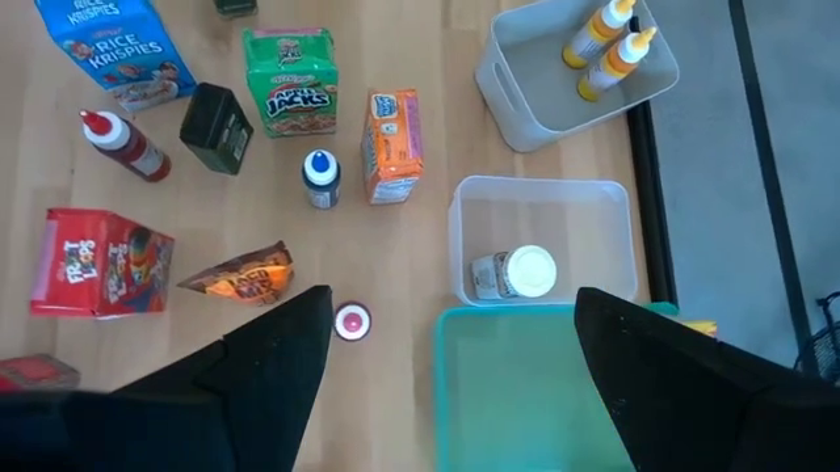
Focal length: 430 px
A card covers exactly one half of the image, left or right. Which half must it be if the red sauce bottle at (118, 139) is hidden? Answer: left
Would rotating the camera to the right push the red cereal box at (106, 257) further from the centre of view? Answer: yes
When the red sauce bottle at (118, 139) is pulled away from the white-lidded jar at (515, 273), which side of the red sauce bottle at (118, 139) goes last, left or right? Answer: right
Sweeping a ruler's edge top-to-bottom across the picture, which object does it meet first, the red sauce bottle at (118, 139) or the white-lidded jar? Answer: the red sauce bottle
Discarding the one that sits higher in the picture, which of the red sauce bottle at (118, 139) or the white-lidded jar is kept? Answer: the white-lidded jar
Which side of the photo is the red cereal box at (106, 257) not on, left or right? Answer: right
